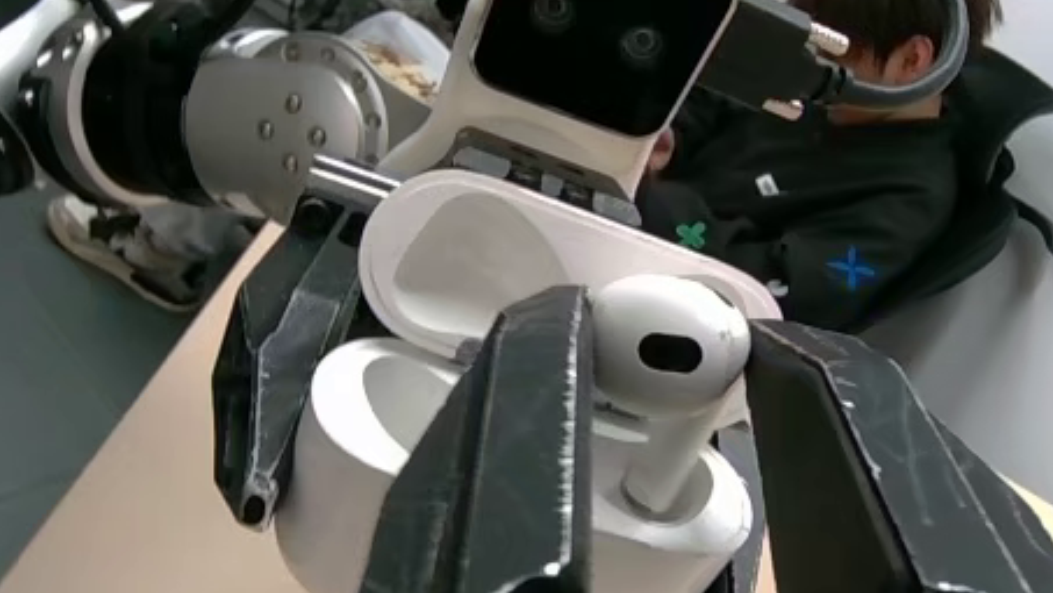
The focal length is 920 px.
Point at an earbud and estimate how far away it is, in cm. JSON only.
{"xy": [665, 354], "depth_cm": 9.8}
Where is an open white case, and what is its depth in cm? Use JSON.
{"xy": [347, 498], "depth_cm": 9.5}
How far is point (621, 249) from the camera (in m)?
0.127
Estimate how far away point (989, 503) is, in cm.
6.7
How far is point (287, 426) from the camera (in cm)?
10.4
